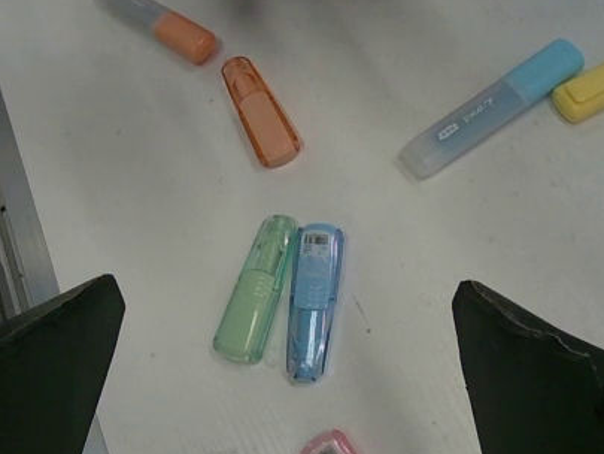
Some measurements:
In this shot, the vertical image direction of the orange case at (263, 109) with respect to the blue case at (315, 300) is up.
The position of the green case at (255, 290), relative to the orange case at (263, 109) in the camera's left/right, up/down and forward/back directions, is 0mm left, 107mm down and 44mm back.
